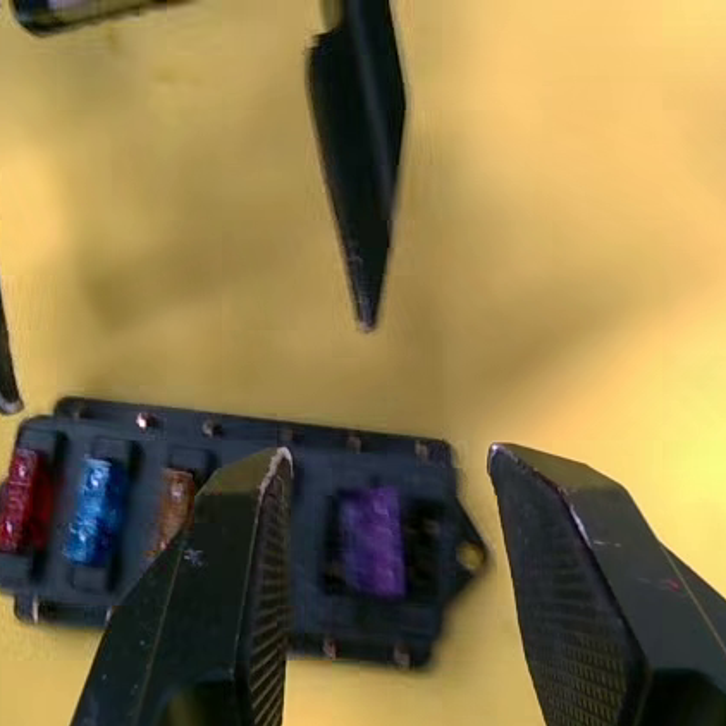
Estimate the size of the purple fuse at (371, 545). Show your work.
Real size ≈ 2.0 cm
Endpoints: (367, 491), (376, 596)
Size in pixels = √((376 - 367)² + (596 - 491)²) = 105 px
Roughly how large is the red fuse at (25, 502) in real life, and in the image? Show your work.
Real size ≈ 2.1 cm
Endpoints: (17, 553), (34, 451)
Size in pixels = √((34 - 17)² + (553 - 451)²) = 103 px
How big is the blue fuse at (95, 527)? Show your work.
Real size ≈ 2.1 cm
Endpoints: (87, 565), (110, 461)
Size in pixels = √((110 - 87)² + (565 - 461)²) = 107 px
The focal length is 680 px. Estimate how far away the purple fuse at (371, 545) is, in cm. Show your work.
Distance from the camera = focal length × real size / size in pixels = 680 × 2.0 / 105 = 13.0 cm
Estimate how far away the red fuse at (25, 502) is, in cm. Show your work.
Distance from the camera = focal length × real size / size in pixels = 680 × 2.1 / 103 = 13.9 cm
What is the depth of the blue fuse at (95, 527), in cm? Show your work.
Distance from the camera = focal length × real size / size in pixels = 680 × 2.1 / 107 = 13.3 cm
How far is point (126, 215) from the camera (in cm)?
17.2
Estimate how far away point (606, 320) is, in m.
0.17
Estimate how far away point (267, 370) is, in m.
0.17
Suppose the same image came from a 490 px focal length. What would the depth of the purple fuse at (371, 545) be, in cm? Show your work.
Distance from the camera = focal length × real size / size in pixels = 490 × 2.0 / 105 = 9.3 cm
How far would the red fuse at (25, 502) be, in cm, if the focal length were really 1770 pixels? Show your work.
Distance from the camera = focal length × real size / size in pixels = 1770 × 2.1 / 103 = 36.1 cm
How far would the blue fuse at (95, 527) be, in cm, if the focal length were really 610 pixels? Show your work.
Distance from the camera = focal length × real size / size in pixels = 610 × 2.1 / 107 = 12.0 cm
